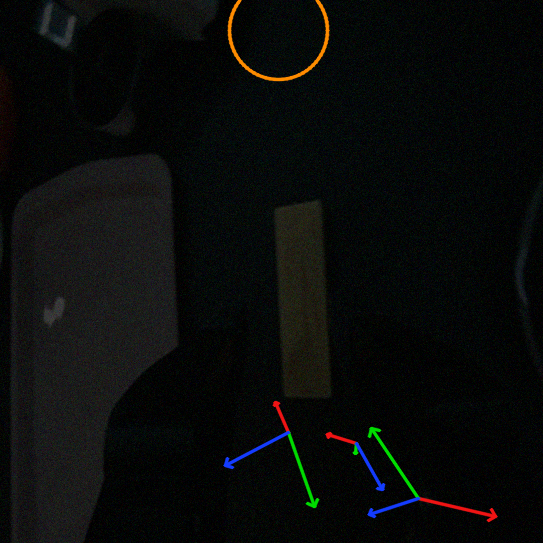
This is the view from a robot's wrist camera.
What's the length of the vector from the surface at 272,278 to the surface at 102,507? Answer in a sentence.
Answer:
A string stretched from the surface at 272,278 to the surface at 102,507 would measure 12.7 cm.
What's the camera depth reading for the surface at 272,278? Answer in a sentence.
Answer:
Seen from the camera, the surface at 272,278 lies at a depth of 18.4 cm.
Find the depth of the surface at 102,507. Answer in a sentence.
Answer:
The distance from the camera to the surface at 102,507 is 6.7 cm.
